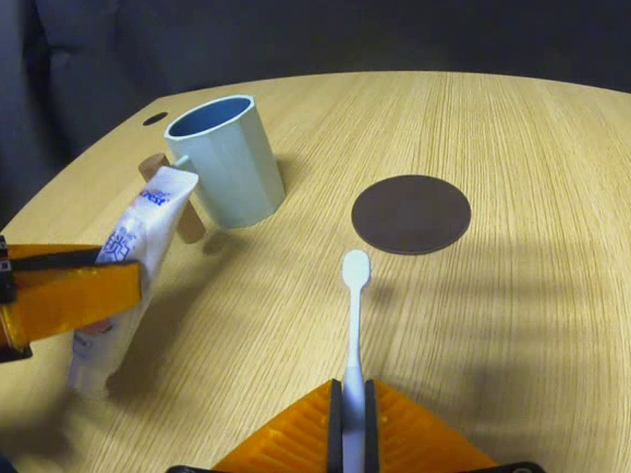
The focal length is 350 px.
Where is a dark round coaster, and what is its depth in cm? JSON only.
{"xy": [410, 208], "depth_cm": 25.8}
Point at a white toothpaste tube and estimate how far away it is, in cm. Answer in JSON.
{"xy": [138, 241], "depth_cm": 16.0}
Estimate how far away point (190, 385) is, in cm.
17.7
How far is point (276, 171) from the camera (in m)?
0.275
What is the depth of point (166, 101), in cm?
61.2
